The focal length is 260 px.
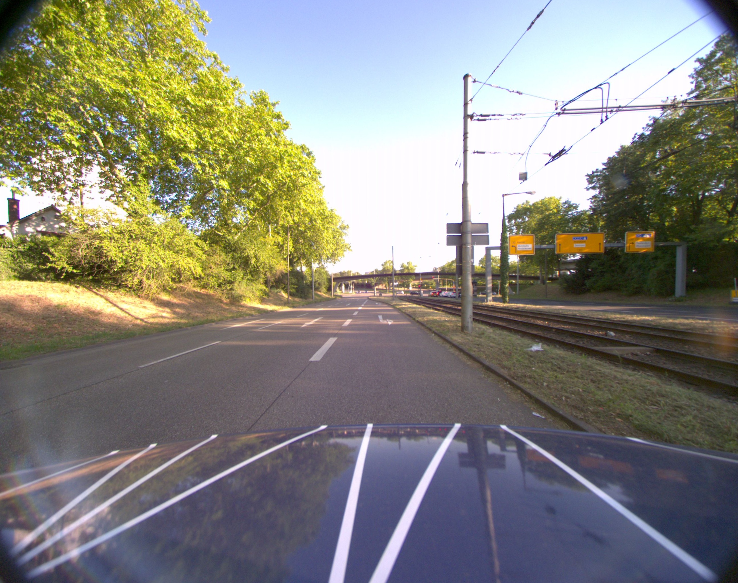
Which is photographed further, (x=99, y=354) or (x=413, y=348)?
(x=99, y=354)

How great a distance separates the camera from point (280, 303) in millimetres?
31566

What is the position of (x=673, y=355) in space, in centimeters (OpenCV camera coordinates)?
(744, 150, 636)

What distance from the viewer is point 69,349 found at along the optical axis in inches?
316

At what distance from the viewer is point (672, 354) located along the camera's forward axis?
6.46 meters

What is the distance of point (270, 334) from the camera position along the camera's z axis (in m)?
10.8

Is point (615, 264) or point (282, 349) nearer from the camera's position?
point (282, 349)

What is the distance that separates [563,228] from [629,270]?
9.38m

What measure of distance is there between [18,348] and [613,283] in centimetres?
4975

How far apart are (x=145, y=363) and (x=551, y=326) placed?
47.3 ft

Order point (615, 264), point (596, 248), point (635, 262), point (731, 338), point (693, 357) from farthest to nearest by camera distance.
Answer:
point (615, 264), point (635, 262), point (596, 248), point (731, 338), point (693, 357)

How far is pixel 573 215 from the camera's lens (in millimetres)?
37592

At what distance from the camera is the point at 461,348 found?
6.68 m

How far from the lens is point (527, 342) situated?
8146 mm

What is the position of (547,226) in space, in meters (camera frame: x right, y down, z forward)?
(31.87, -12.16, 46.63)

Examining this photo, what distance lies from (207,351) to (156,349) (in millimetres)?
2168

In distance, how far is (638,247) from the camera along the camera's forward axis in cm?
2524

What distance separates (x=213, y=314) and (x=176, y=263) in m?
4.10

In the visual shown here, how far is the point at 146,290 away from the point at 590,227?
5034 centimetres

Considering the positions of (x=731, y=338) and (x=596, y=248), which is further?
(x=596, y=248)

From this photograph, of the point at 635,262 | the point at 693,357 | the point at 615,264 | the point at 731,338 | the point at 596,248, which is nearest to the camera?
the point at 693,357

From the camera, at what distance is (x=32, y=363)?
6.87 m

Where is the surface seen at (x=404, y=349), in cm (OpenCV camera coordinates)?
(98, 156, 739)
